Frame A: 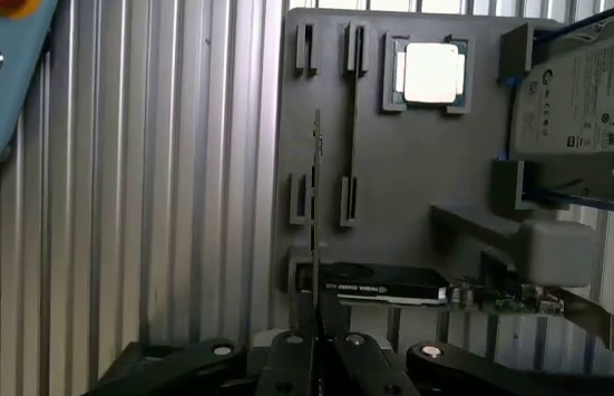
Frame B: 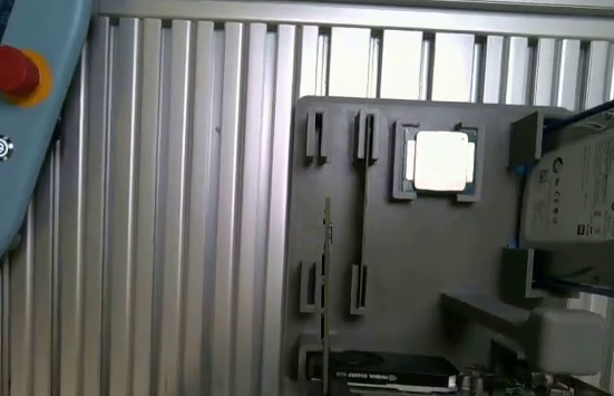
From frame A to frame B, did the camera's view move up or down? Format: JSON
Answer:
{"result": "up"}
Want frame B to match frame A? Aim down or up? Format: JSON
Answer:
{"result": "down"}
